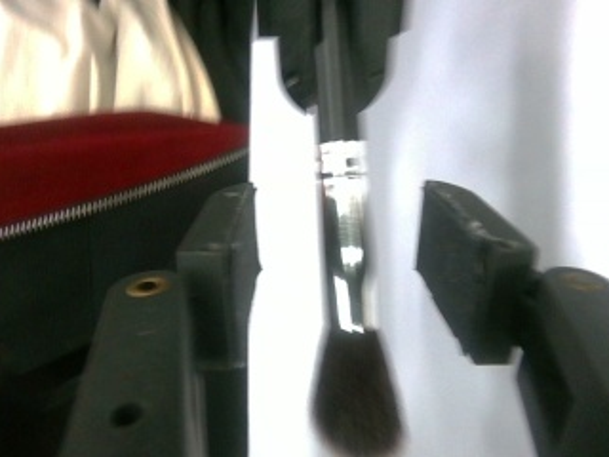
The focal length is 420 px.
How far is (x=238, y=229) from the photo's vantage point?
0.277ft

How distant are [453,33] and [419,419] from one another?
0.148m

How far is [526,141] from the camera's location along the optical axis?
0.140m

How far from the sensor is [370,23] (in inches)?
3.84

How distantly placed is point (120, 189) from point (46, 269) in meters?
0.050

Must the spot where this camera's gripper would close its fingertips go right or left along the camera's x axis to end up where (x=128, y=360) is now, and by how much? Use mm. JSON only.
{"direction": "left", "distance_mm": 35}

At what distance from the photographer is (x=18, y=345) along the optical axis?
190 millimetres

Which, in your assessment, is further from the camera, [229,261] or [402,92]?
[402,92]

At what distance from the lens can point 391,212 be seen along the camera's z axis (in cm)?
16.7

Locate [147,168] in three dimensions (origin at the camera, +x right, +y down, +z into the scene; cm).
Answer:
(-8.0, -3.1, 21.3)

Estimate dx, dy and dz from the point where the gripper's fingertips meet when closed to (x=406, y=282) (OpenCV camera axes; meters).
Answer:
(0.030, 0.015, 0.051)

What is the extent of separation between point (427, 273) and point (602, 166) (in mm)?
77

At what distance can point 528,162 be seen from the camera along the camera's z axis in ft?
0.459

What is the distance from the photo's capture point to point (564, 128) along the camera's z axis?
0.134 meters

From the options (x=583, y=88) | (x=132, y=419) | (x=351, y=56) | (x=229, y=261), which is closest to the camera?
(x=132, y=419)

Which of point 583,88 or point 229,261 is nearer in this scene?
point 229,261

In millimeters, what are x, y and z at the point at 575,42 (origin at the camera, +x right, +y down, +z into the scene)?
(89, -61, 133)

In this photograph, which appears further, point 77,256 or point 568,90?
point 77,256

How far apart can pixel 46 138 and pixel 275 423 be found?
0.175 meters

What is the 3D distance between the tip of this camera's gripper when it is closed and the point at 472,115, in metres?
0.080

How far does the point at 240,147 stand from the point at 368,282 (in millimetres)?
162

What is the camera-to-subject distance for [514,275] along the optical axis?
0.073 meters

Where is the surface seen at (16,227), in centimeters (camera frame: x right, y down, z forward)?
(-13.1, 0.0, 18.8)

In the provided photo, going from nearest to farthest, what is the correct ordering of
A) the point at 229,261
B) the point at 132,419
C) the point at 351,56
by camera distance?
the point at 132,419 → the point at 229,261 → the point at 351,56

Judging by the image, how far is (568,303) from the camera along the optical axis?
67 millimetres

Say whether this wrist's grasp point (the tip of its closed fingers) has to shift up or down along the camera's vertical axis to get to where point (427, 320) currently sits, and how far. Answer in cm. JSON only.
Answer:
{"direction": "down", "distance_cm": 2.9}

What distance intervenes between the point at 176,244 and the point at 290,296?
6.9 cm
